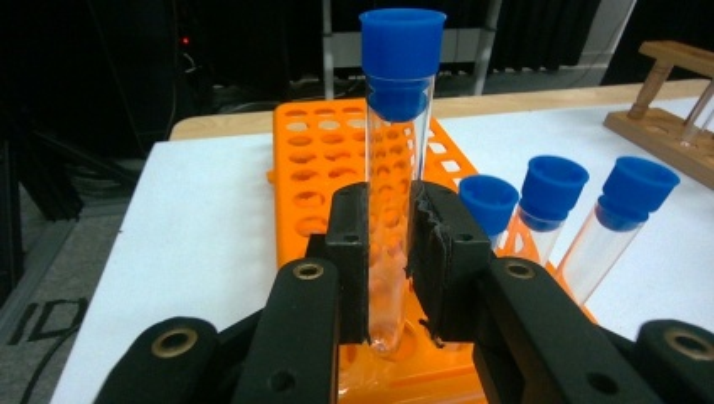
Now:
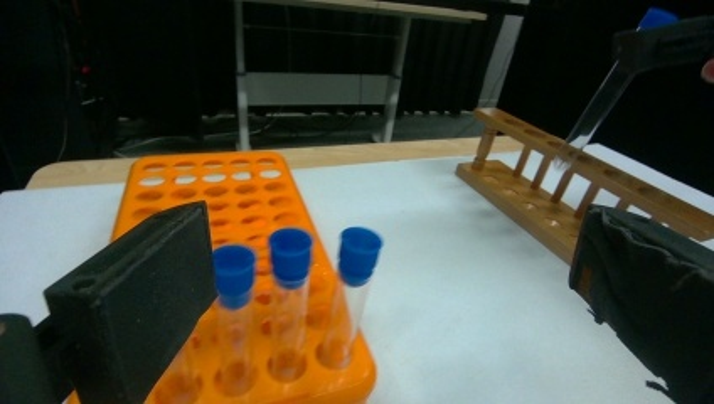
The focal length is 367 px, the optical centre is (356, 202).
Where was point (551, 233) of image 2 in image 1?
out of view
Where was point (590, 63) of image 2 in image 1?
out of view
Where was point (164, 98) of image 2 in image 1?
[255, 63]
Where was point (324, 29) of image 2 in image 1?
out of view
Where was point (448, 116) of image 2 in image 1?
[544, 73]
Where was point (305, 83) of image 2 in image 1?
hidden
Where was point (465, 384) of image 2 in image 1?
hidden
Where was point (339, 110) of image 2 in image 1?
hidden
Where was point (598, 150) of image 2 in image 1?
out of view
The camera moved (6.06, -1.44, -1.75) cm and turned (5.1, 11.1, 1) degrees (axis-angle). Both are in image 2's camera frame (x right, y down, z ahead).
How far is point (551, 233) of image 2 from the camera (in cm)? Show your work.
Same point in image 1: out of view, so can't triangulate
Depth ≈ 34.7 cm
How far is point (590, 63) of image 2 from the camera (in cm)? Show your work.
Same point in image 1: out of view, so can't triangulate
Depth ≈ 117.4 cm
